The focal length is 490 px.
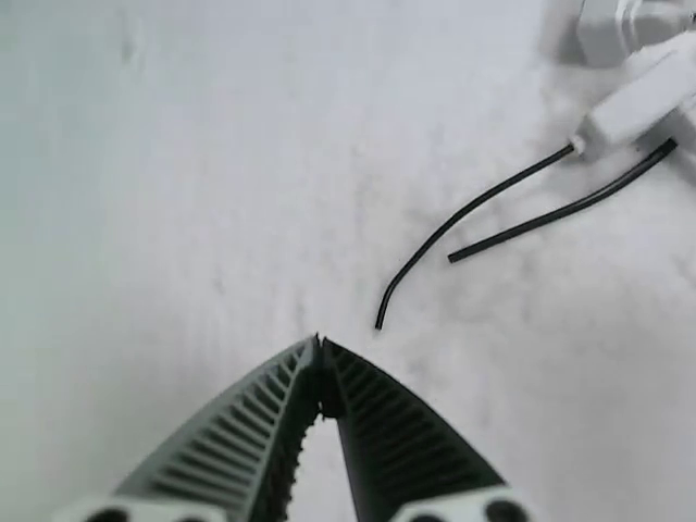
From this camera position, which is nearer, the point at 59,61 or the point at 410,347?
the point at 410,347

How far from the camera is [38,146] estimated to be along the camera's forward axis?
0.32 meters

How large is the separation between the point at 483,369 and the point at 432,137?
0.12 m

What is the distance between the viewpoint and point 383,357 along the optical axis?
222mm

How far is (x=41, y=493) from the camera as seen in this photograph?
9.69 inches

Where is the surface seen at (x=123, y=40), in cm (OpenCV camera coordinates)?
(-14.6, -14.5, 32.0)

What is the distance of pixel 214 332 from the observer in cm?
24.7

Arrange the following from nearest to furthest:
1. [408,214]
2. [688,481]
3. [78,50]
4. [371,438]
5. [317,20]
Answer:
1. [371,438]
2. [688,481]
3. [408,214]
4. [317,20]
5. [78,50]

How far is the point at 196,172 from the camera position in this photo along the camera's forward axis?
277 mm

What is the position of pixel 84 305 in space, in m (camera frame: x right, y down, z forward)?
(-0.146, 0.023, 0.273)

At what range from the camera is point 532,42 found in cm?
24.6

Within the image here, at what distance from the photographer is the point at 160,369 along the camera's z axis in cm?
25.0

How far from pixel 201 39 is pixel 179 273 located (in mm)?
149

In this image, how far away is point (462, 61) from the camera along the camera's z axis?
0.832 feet

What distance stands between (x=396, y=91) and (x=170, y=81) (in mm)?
142

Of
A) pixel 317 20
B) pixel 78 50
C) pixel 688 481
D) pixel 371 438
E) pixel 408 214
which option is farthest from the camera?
pixel 78 50

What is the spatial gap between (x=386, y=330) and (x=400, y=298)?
0.02 meters

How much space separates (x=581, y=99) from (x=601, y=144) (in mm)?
27

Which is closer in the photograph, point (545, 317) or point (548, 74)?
point (545, 317)

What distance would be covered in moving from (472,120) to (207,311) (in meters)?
0.17

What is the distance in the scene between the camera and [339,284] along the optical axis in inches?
9.34

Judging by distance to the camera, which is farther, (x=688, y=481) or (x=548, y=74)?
(x=548, y=74)

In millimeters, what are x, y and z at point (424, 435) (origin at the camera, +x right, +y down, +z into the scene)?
(15, 33, 94)
